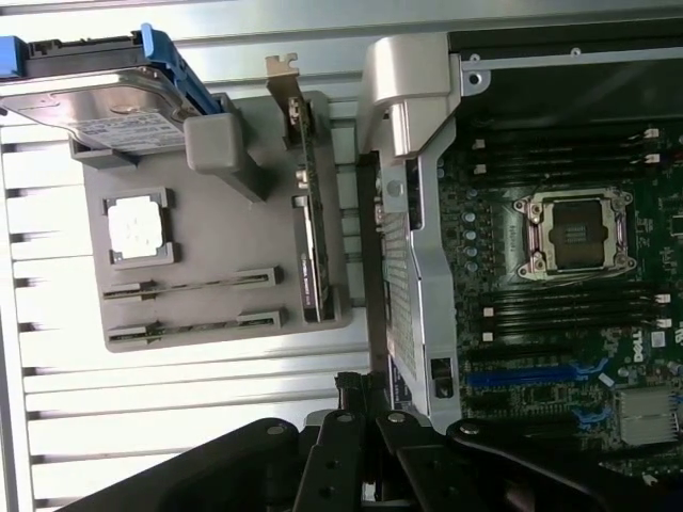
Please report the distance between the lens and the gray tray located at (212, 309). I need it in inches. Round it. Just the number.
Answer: 14
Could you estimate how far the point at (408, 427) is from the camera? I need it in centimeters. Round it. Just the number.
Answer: 11
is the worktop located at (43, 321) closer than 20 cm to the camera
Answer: no
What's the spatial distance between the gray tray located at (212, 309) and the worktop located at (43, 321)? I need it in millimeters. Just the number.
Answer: 157
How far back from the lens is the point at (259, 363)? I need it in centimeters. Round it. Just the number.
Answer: 37
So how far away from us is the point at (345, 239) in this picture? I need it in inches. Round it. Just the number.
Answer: 15
